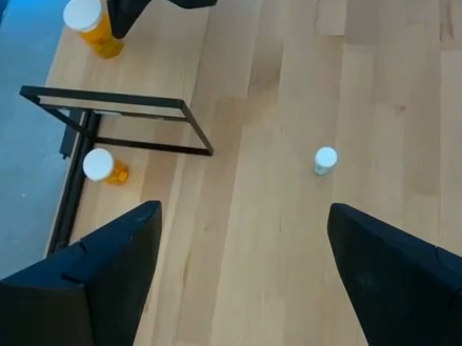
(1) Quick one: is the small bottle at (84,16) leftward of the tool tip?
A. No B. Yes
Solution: B
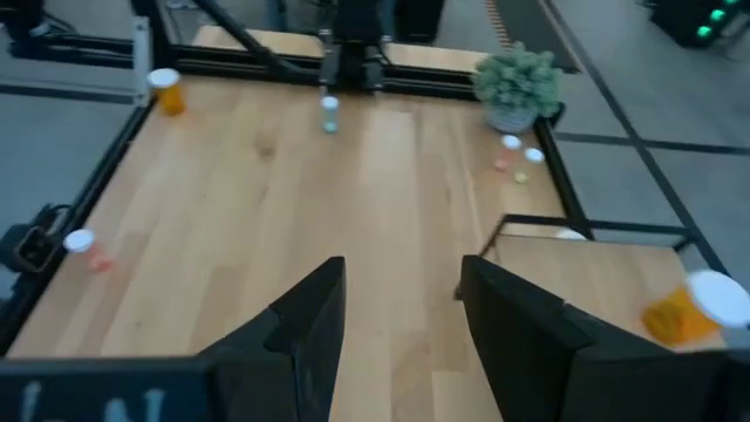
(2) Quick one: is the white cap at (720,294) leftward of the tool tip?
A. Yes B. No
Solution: B
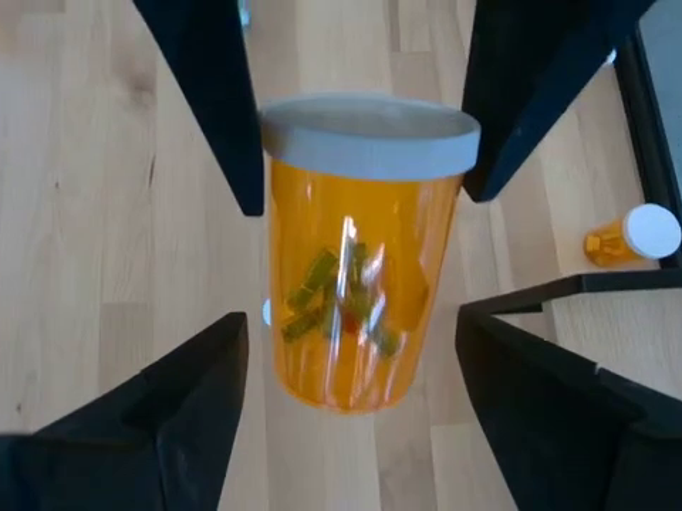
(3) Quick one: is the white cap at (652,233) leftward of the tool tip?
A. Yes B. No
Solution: B
